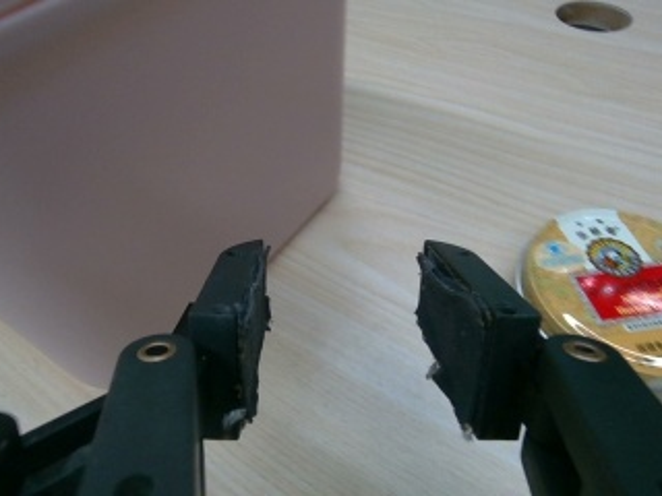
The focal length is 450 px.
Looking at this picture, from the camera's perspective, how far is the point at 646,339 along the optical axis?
5.78 inches

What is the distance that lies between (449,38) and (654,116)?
0.135 meters

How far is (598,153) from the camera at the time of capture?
0.238m

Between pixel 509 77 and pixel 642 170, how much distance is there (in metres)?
0.097

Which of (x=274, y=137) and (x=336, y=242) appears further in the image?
(x=336, y=242)

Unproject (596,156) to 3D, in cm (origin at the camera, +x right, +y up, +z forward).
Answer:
(13.6, 4.7, 23.8)

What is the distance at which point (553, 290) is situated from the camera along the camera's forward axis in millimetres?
159

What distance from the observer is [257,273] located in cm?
8.7

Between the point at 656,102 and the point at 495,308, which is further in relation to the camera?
the point at 656,102

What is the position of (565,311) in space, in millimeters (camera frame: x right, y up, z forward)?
(78, -21, 154)

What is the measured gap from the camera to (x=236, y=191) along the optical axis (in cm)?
14.8

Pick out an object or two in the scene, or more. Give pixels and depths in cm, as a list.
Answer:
- red label [640, 296]: 15.7 cm

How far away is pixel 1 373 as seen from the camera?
0.533 ft

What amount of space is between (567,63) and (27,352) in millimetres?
337

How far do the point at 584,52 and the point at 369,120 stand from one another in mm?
159

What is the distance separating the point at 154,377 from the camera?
0.202 ft

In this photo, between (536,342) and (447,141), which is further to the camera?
(447,141)

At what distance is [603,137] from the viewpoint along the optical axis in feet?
0.810
